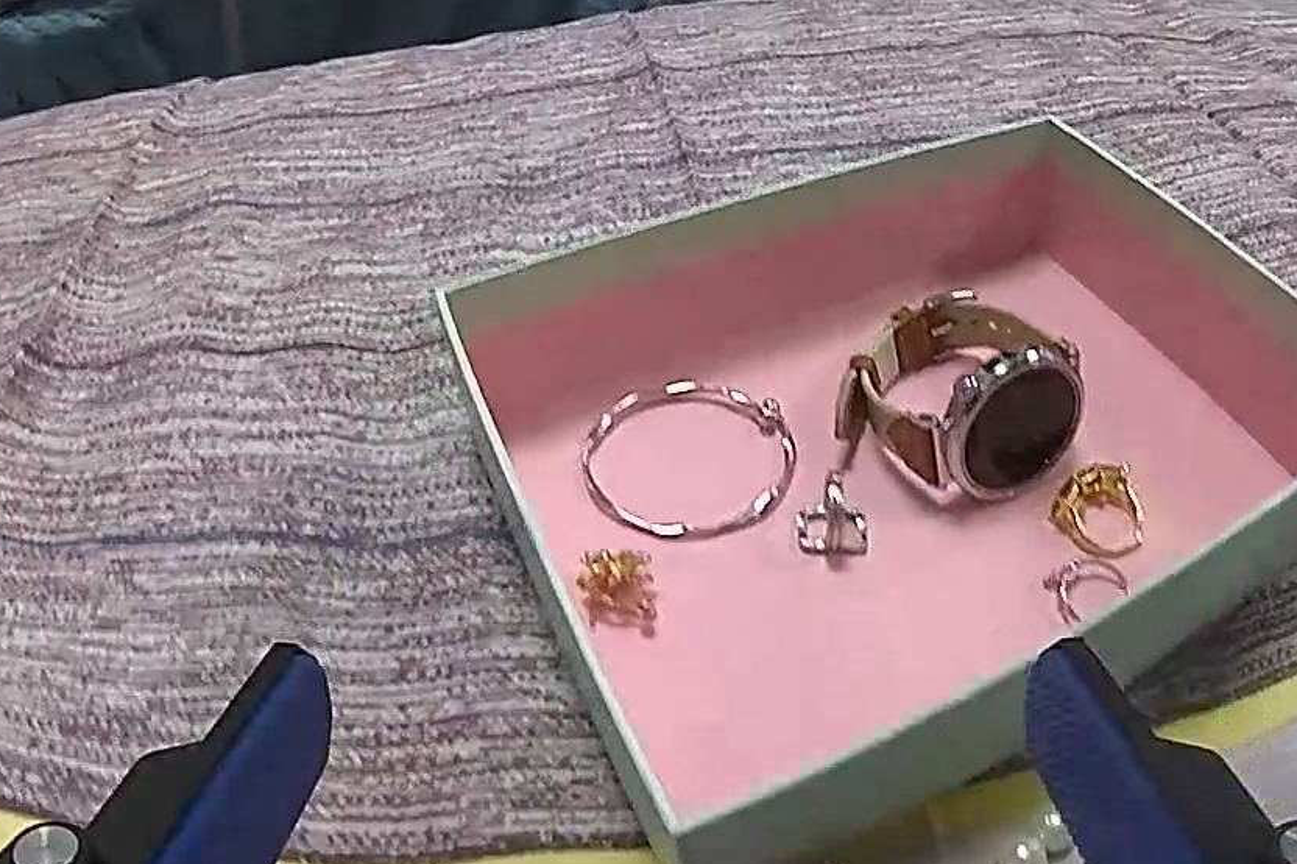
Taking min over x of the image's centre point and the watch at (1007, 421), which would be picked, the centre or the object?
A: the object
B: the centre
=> B
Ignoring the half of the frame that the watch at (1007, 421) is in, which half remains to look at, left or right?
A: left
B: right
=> A
